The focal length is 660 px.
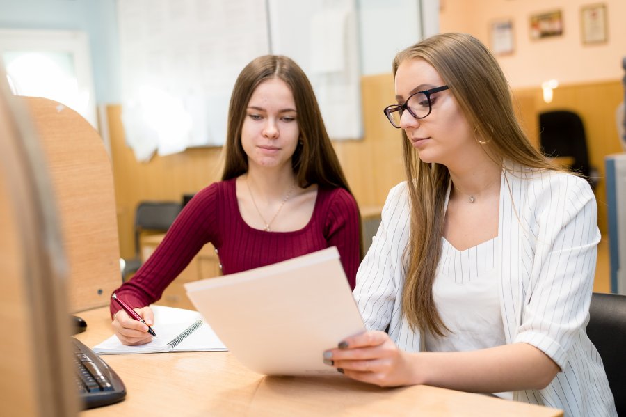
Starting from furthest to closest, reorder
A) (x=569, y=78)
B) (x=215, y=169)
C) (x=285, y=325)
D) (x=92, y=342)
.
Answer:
(x=569, y=78)
(x=215, y=169)
(x=92, y=342)
(x=285, y=325)

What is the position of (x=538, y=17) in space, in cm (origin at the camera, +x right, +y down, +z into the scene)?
(247, -210, 728)

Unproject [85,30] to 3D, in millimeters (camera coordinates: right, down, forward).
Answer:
(-1787, -1401, 5215)

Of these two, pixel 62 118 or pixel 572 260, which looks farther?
pixel 62 118

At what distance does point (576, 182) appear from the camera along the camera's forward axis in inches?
50.2

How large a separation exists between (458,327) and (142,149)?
4324 millimetres

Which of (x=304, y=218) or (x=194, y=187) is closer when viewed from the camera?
(x=304, y=218)

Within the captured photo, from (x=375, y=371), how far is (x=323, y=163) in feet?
3.39

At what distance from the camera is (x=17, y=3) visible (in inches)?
192

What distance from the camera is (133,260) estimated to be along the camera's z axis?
15.1 feet

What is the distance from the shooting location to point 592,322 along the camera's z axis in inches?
54.2

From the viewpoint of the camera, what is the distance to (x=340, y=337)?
3.25 ft

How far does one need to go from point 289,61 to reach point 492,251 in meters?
0.91

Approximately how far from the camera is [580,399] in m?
1.26

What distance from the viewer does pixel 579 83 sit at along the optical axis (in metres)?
6.84

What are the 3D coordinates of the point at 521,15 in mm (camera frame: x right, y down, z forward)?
(2328, -2153, 7406)

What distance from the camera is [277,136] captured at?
184cm

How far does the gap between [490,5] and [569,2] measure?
0.96 metres

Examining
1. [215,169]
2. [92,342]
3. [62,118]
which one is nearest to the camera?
[92,342]

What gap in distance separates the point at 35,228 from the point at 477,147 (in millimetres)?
1016

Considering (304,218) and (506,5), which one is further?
(506,5)

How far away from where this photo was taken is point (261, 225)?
1.94 meters

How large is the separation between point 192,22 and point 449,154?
3731mm
